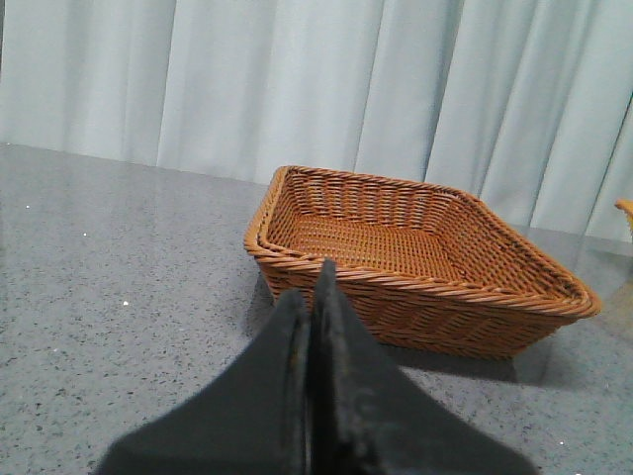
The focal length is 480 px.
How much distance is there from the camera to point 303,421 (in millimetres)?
81

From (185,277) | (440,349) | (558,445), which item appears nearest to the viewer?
(558,445)

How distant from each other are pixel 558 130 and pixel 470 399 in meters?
0.61

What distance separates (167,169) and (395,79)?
1.273 feet

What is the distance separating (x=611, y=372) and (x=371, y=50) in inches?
21.07

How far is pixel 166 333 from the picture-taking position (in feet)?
1.05

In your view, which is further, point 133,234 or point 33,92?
point 33,92

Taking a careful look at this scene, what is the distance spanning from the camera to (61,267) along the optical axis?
389 mm

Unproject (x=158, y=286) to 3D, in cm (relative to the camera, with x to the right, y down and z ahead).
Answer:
(-12.5, 5.6, 38.4)

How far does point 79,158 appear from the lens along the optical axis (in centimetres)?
76.1

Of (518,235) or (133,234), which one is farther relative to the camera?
(133,234)

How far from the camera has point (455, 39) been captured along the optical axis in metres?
0.73

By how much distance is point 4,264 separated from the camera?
1.243 feet

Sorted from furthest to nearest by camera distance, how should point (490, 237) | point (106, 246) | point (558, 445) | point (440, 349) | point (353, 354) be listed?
point (490, 237) > point (106, 246) > point (440, 349) > point (558, 445) > point (353, 354)

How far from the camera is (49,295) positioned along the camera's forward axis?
34.5 cm

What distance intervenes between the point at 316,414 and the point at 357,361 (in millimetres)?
13

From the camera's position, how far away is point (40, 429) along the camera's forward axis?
226mm

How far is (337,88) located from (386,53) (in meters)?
0.09

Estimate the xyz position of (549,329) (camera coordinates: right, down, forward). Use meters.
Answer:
(0.151, 0.074, 0.318)

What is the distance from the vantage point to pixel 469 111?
0.75 meters

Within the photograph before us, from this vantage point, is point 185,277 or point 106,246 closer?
point 185,277

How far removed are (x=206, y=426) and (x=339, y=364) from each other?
2.7 centimetres

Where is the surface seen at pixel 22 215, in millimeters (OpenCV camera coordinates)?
(-295, 0, 489)
